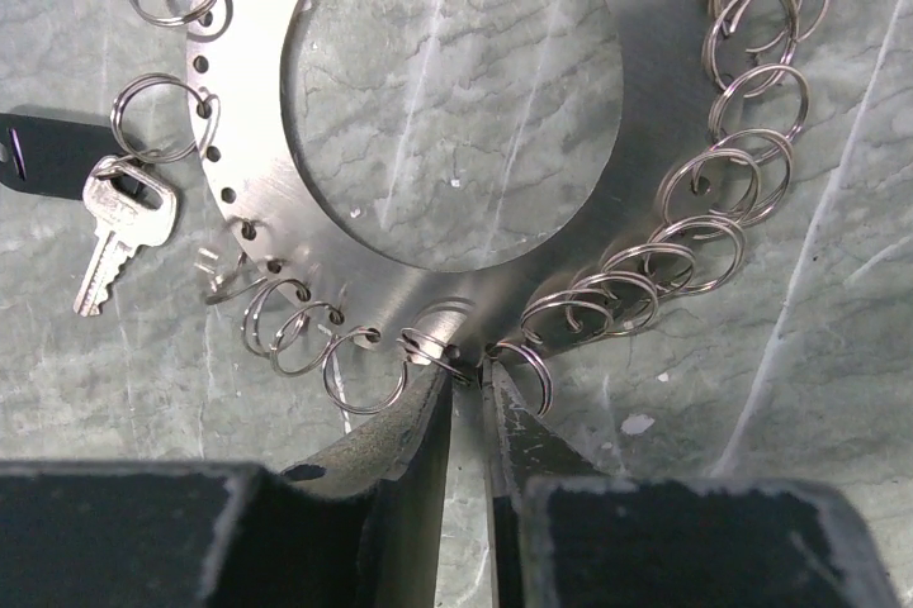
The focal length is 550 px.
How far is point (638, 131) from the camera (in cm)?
13.2
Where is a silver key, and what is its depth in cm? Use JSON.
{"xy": [133, 227], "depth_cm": 15.7}
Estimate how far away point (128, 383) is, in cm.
17.2
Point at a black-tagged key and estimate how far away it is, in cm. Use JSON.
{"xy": [41, 152], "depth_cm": 15.2}
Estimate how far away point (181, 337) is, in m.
0.165
